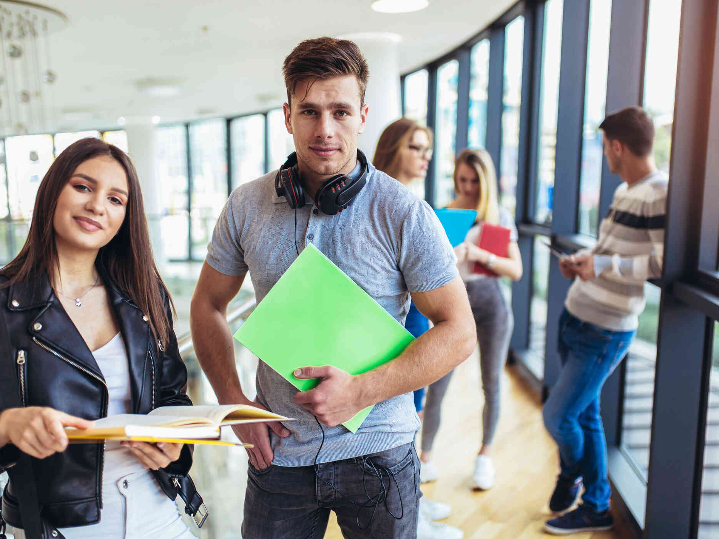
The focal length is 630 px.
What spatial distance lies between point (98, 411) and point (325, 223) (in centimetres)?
56

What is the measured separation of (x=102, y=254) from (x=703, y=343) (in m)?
1.95

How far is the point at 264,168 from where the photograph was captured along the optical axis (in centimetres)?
1217

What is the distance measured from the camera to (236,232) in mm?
1379

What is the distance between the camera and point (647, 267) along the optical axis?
2318 mm

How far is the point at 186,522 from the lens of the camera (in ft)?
6.38

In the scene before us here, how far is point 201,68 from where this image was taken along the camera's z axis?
7.63m

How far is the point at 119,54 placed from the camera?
6.73 metres

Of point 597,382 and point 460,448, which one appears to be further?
point 460,448

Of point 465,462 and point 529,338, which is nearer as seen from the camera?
point 465,462

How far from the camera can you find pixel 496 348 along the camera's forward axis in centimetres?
303

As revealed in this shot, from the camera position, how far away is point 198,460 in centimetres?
213

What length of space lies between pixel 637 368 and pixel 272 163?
32.7 ft

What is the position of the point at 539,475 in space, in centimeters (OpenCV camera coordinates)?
(90, 103, 318)

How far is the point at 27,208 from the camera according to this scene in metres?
7.46

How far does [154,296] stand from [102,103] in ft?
33.6

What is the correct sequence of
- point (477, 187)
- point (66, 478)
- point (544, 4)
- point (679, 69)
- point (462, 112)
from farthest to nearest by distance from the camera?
1. point (462, 112)
2. point (544, 4)
3. point (477, 187)
4. point (679, 69)
5. point (66, 478)

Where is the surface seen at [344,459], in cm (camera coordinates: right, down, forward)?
(-3, 39, 131)

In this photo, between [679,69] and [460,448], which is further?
[460,448]

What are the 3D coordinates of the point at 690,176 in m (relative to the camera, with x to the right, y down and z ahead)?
(1.08, -0.30, 2.08)

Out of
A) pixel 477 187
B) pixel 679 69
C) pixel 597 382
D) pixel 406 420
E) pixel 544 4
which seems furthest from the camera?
pixel 544 4

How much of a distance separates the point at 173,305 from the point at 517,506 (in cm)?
210

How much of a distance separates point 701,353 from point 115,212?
6.40ft
